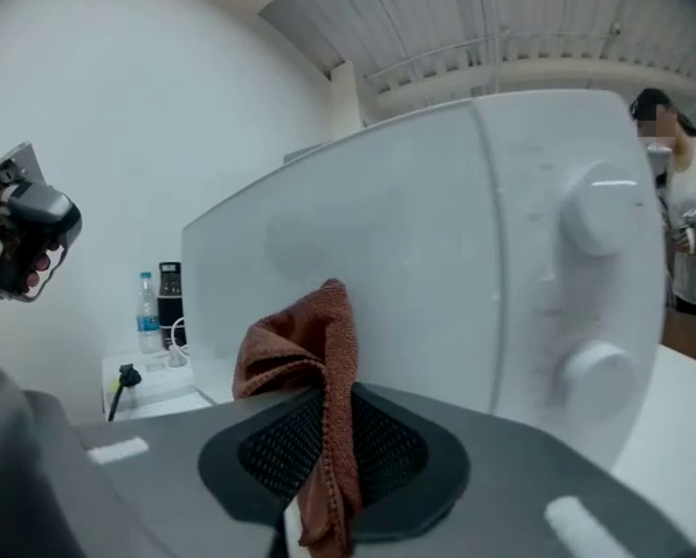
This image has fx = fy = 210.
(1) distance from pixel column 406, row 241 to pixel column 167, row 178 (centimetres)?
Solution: approx. 80.5 centimetres
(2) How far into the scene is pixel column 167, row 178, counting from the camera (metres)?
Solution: approx. 0.511 metres
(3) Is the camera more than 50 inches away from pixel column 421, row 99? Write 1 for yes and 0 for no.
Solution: 1
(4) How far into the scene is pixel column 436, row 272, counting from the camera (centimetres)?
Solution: approx. 9.8 centimetres
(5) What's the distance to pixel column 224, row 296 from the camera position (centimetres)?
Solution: approx. 19.3 centimetres
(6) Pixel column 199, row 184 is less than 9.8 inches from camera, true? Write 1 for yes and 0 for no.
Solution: 0
